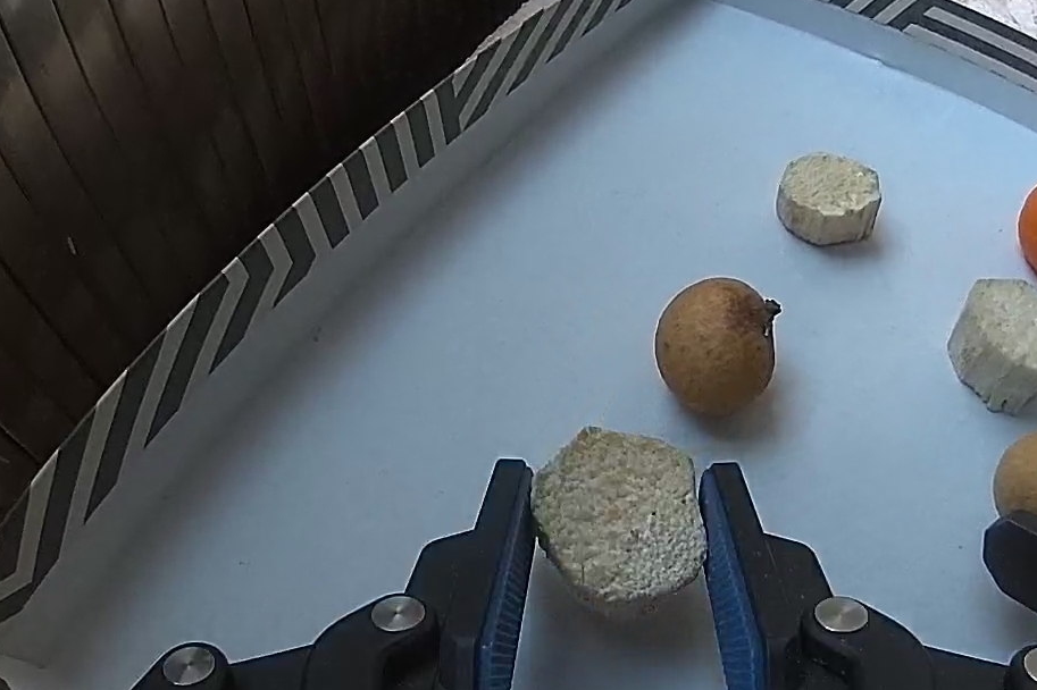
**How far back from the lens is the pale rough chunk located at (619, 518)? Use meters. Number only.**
0.107

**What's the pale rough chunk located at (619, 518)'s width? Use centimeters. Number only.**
2.5

